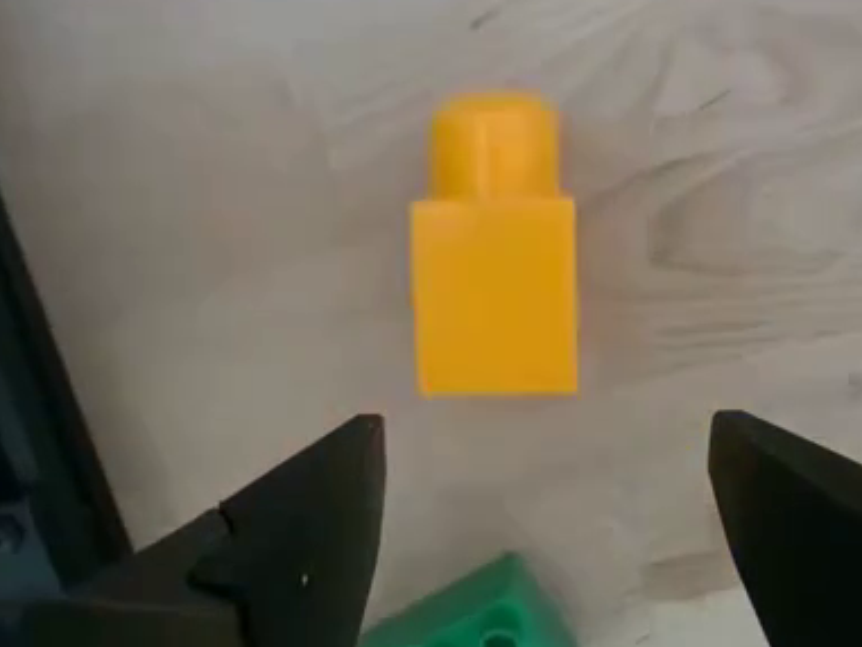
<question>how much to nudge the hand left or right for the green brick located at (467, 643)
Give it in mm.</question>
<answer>Left 12 millimetres.</answer>
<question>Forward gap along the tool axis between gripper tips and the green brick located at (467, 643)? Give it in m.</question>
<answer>0.041 metres.</answer>
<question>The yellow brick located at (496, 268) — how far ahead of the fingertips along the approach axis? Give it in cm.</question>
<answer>4.1 centimetres.</answer>
